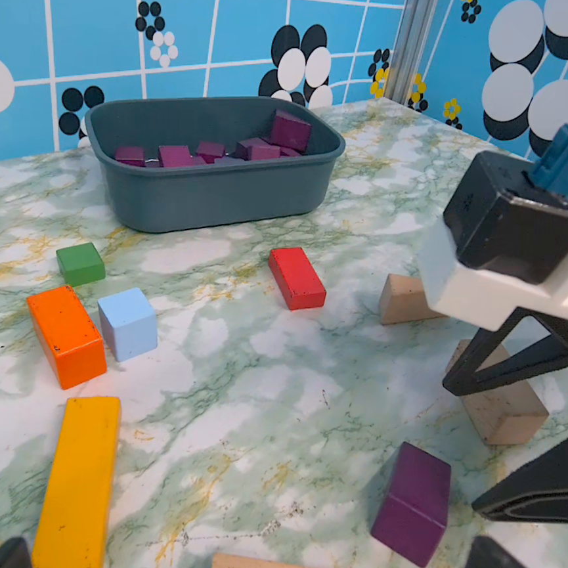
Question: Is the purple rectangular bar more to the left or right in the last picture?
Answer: left

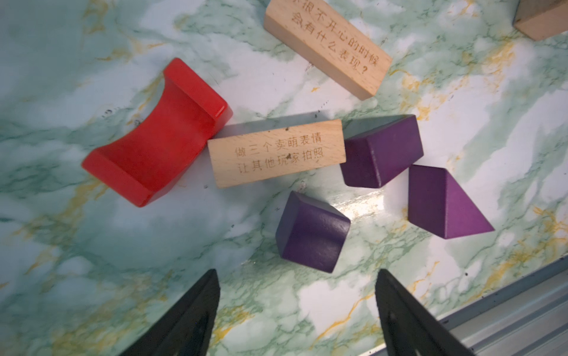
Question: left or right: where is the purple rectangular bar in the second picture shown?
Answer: right

